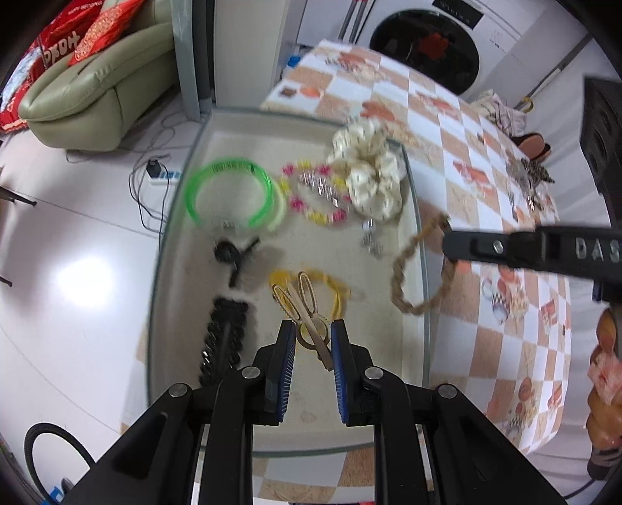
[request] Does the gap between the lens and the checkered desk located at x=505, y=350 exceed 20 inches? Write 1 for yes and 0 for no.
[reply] 0
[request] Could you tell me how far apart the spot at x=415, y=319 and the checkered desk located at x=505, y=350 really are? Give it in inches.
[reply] Roughly 7.6 inches.
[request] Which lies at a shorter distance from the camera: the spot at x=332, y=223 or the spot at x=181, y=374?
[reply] The spot at x=181, y=374.
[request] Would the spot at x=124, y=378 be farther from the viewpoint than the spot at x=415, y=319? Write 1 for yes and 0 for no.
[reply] 1
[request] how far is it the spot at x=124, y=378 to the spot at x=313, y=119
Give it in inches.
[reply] Roughly 35.4 inches.
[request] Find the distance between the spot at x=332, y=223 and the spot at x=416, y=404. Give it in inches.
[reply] Roughly 6.7 inches.
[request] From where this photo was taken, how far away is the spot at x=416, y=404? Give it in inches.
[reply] Roughly 2.6 inches.
